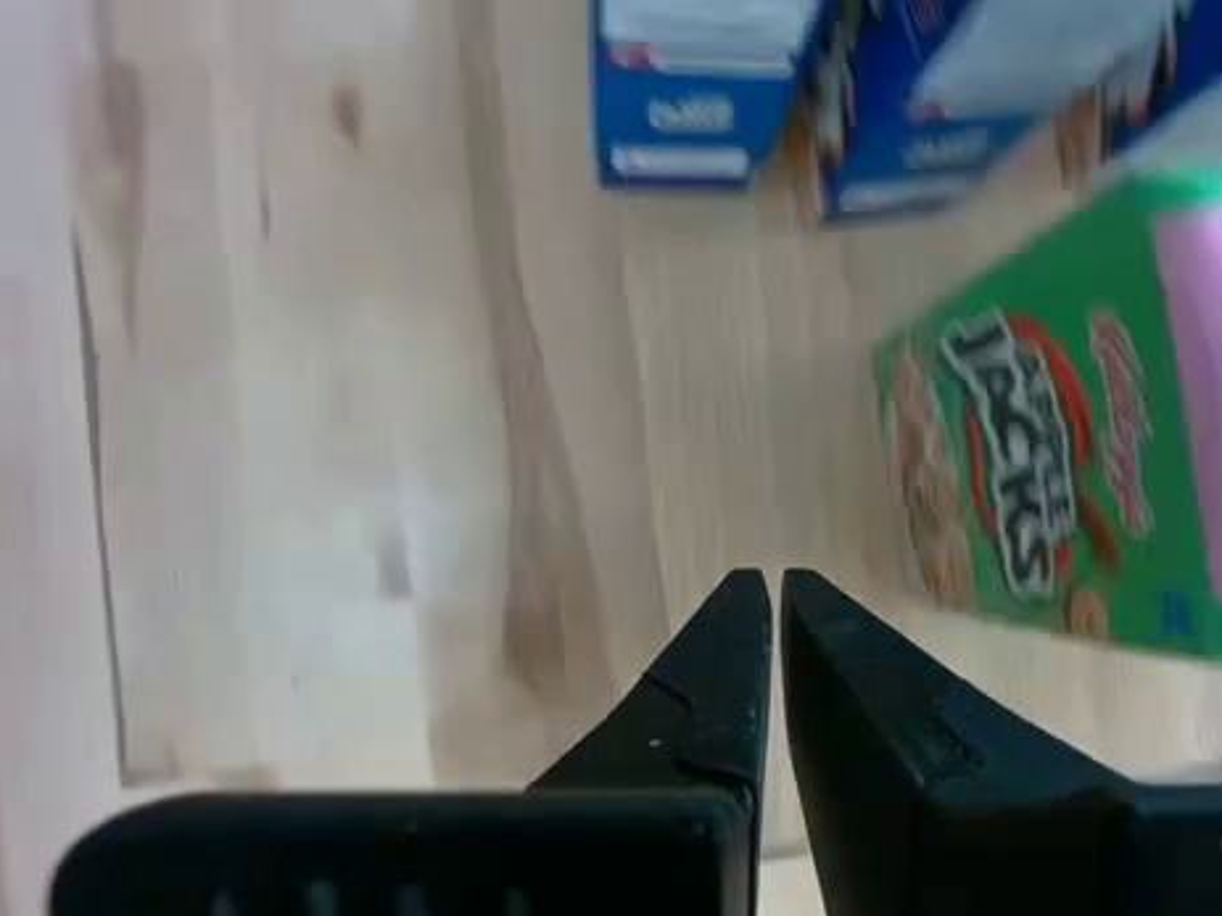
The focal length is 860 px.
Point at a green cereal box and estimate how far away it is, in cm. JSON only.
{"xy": [1154, 426], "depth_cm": 12.4}
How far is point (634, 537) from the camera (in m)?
0.271
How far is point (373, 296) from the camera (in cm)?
26.6
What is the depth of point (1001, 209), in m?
0.248
